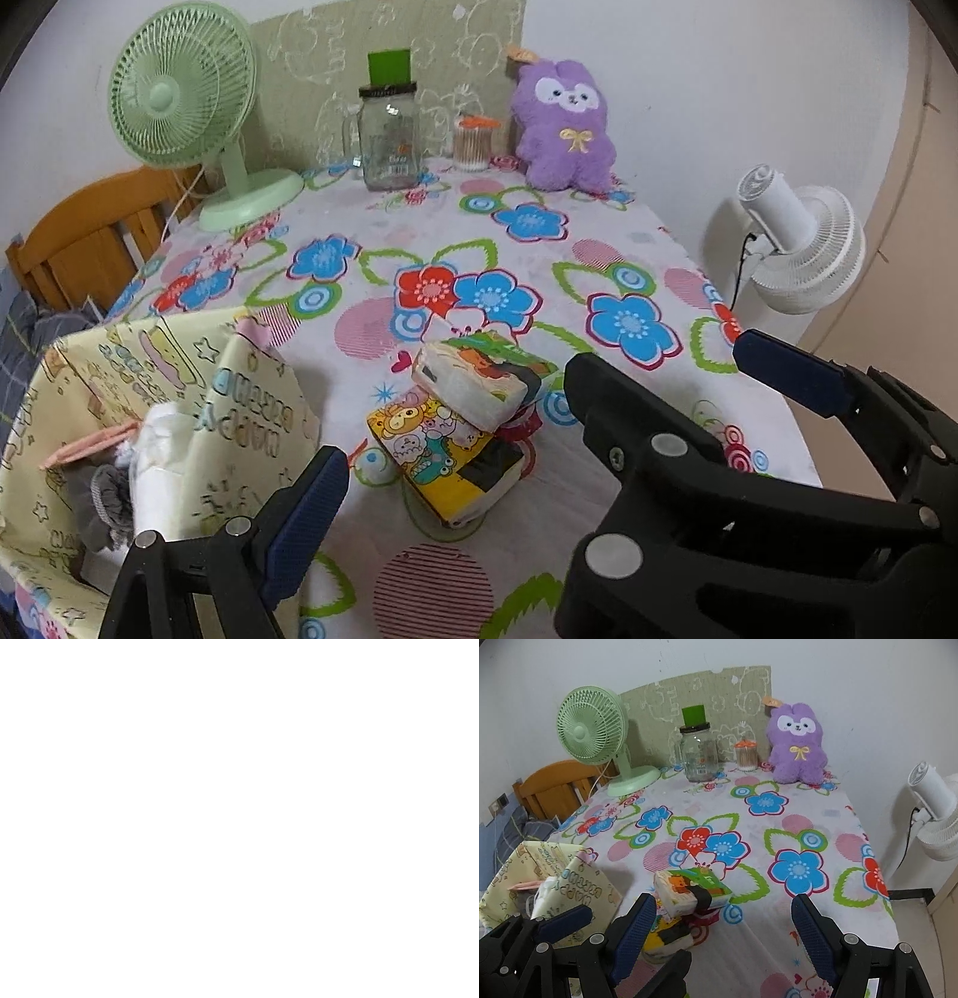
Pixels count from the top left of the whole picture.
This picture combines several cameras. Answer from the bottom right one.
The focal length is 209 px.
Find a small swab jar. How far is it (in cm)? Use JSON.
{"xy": [747, 753], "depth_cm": 48.7}
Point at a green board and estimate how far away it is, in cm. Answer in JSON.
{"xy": [699, 694], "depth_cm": 47.0}
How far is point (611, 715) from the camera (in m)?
0.35
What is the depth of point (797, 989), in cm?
14.9
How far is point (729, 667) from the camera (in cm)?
40.6
